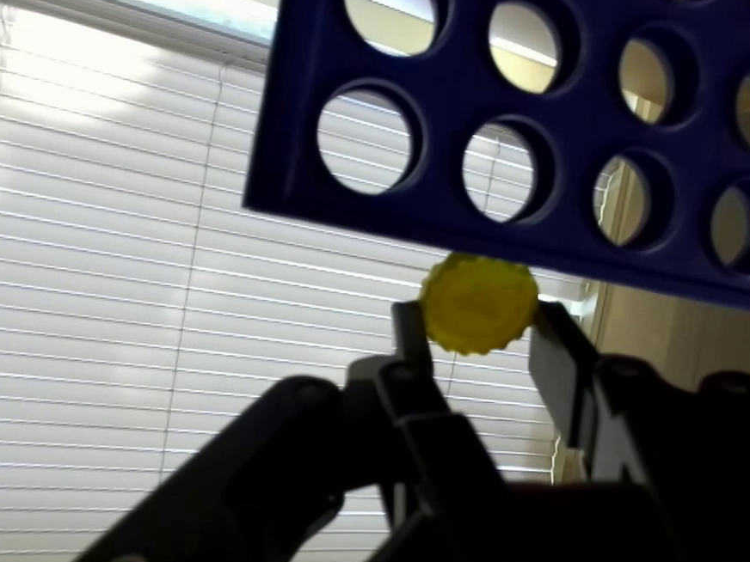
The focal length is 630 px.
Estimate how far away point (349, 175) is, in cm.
70.1
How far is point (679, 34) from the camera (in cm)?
16.2
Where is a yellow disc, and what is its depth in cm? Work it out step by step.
Location: (481, 304)
Opposite edges: (419, 295), (532, 317)
Size in the image = sqrt((532 - 419)**2 + (317 - 295)**2) = 115 px
Physical size ~ 3.0 cm
Depth = focal length * physical size / size in the image = 630 * 3.0 / 115 = 16.4 cm
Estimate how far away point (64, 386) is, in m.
0.61
